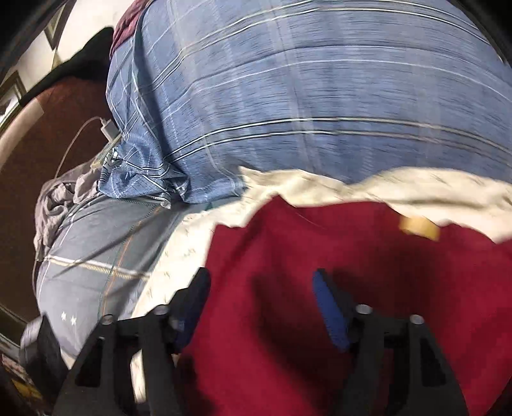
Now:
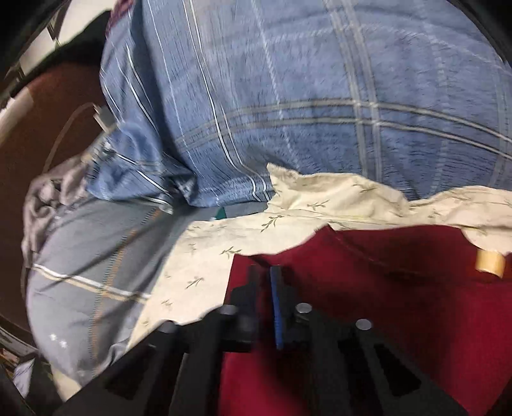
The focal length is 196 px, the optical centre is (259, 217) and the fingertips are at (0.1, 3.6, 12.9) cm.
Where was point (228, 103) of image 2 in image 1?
[211, 123]
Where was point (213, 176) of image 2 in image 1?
[202, 178]
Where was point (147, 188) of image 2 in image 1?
[150, 188]
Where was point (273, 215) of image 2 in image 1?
[244, 203]
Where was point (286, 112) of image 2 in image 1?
[250, 129]
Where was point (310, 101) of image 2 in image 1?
[266, 121]
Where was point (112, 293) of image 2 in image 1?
[121, 273]
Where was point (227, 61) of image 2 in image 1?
[209, 92]
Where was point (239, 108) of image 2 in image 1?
[219, 127]
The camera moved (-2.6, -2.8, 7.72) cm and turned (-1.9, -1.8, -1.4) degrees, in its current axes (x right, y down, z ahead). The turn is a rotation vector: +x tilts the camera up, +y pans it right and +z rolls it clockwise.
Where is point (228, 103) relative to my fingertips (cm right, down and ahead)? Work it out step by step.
Match in image 1: (211, 123)
Lens distortion: too large to triangulate
Depth by eye ≈ 17.8 cm
Right of the camera ≈ -3.2 cm
Down from the camera ≈ -11.9 cm
From the fingertips = (right, down, depth) - fingertips = (-3.2, -11.9, 17.8) - (0.1, 3.6, 12.9) = (-3.3, -15.5, 4.9) cm
If I closed now, would that point be between the fingertips? no
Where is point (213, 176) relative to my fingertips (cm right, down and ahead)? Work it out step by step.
Match in image 1: (202, 178)
Lens distortion: small
With the camera's turn undone = (202, 178) rotated by (1.9, 1.8, 1.4) degrees = (209, 170)
Shift in y = 170 - 176 = -6 px, too small to triangulate
Depth by eye ≈ 26.6 cm
Right of the camera ≈ -6.4 cm
Down from the camera ≈ -5.7 cm
From the fingertips = (right, down, depth) - fingertips = (-6.4, -5.7, 26.6) - (0.1, 3.6, 12.9) = (-6.5, -9.3, 13.7) cm
If I closed now, would that point be between the fingertips? no
